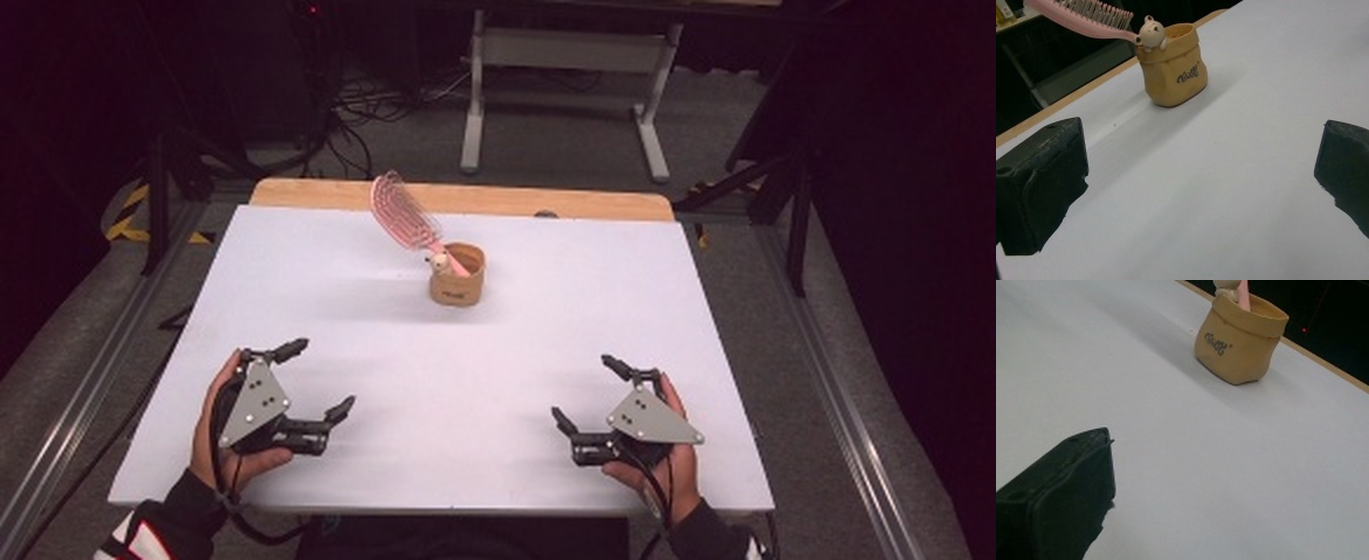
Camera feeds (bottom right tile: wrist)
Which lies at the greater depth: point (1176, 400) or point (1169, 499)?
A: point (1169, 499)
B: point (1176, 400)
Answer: B
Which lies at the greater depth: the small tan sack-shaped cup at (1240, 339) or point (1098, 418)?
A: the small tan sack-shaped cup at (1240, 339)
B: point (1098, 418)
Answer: A
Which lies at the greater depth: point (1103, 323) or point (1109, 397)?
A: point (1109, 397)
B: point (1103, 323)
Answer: B
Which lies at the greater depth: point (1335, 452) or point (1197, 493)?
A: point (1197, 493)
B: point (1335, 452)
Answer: B
